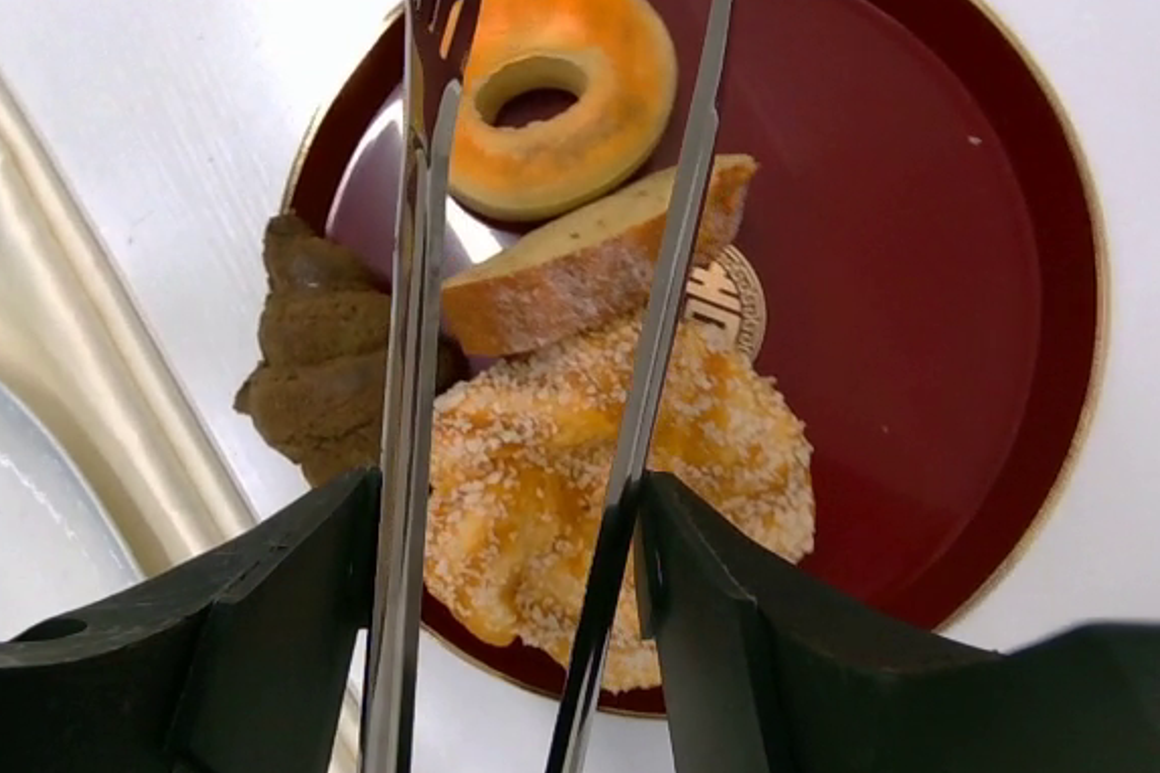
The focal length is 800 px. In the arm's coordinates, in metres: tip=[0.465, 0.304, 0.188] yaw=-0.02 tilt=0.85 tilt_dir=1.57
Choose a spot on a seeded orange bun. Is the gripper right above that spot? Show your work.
Seeded orange bun: at (523, 446)
Where the gripper would land: (527, 442)
Offset right in the image ≈ -0.002 m
Offset up in the image ≈ -0.002 m
Image right, in the arm's axes = (cos(yaw), sin(yaw)) = (cos(-0.02), sin(-0.02)) = (1.000, -0.020)
Image up, in the arm's axes = (-sin(yaw), cos(yaw)) = (0.020, 1.000)
Move = offset right * image right + offset up * image up = -0.002 * (1.000, -0.020) + (-0.002) * (0.020, 1.000) = (-0.002, -0.002) m
New position = tip + move = (0.465, 0.304) + (-0.002, -0.002) = (0.463, 0.302) m
Distance to move = sqrt((-0.002)^2 + (-0.002)^2) = 0.003 m
Lined up (within 0.02 m)? 0.003 < 0.02, so yes
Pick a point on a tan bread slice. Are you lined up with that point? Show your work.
Tan bread slice: at (582, 270)
Where the gripper would land: (527, 442)
Offset right in the image ≈ 0.015 m
Offset up in the image ≈ 0.048 m
Image right, in the arm's axes = (cos(yaw), sin(yaw)) = (cos(-0.02), sin(-0.02)) = (1.000, -0.020)
Image up, in the arm's axes = (-sin(yaw), cos(yaw)) = (0.020, 1.000)
Move = offset right * image right + offset up * image up = 0.015 * (1.000, -0.020) + 0.048 * (0.020, 1.000) = (0.016, 0.048) m
New position = tip + move = (0.465, 0.304) + (0.016, 0.048) = (0.481, 0.352) m
Distance to move = sqrt(0.016^2 + 0.048^2) = 0.051 m
Lined up (within 0.02 m)? 0.051 >= 0.02, so no
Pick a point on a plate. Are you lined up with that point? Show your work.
Plate: at (922, 247)
Where the gripper would land: (527, 442)
Offset right in the image ≈ 0.149 m
Offset up in the image ≈ 0.068 m
Image right, in the arm's axes = (cos(yaw), sin(yaw)) = (cos(-0.02), sin(-0.02)) = (1.000, -0.020)
Image up, in the arm's axes = (-sin(yaw), cos(yaw)) = (0.020, 1.000)
Move = offset right * image right + offset up * image up = 0.149 * (1.000, -0.020) + 0.068 * (0.020, 1.000) = (0.150, 0.065) m
New position = tip + move = (0.465, 0.304) + (0.150, 0.065) = (0.615, 0.369) m
Distance to move = sqrt(0.150^2 + 0.065^2) = 0.163 m
Lined up (within 0.02 m)? 0.163 >= 0.02, so no
